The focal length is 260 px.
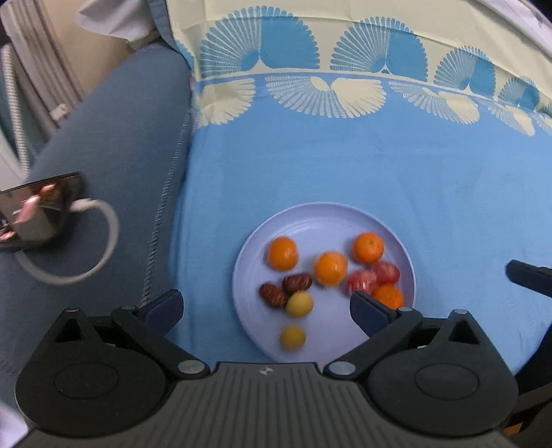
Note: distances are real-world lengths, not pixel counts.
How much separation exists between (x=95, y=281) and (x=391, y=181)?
39.9 centimetres

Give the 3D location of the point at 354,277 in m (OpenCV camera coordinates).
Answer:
(0.090, 0.049, 0.255)

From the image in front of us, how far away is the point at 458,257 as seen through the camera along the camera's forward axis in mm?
276

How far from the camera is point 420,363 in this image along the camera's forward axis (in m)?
0.055

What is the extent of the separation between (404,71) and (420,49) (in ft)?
0.279

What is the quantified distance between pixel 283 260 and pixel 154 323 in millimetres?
187

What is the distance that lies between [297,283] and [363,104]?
16.66 inches

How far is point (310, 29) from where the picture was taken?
43.0 centimetres

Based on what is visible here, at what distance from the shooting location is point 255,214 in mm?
344

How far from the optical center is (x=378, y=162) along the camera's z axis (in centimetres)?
38.2

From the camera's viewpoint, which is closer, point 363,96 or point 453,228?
point 453,228

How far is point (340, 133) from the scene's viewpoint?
16.86 inches

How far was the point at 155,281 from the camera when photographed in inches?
10.25

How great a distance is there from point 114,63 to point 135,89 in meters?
0.529

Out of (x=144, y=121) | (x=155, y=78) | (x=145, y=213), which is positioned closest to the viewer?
(x=145, y=213)

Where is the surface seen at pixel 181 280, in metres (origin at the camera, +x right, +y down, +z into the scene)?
(-0.102, 0.059, 0.283)

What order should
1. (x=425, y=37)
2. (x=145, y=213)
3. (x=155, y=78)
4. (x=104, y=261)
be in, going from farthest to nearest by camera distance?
1. (x=425, y=37)
2. (x=155, y=78)
3. (x=145, y=213)
4. (x=104, y=261)

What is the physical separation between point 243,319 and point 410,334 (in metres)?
0.186

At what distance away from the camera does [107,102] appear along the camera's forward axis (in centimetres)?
29.2

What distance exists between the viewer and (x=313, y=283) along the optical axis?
0.908 feet

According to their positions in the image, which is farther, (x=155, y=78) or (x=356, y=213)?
(x=155, y=78)

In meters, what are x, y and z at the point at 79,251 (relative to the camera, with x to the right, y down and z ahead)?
(-0.154, 0.018, 0.167)

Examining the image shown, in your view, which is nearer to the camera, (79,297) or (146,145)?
(79,297)
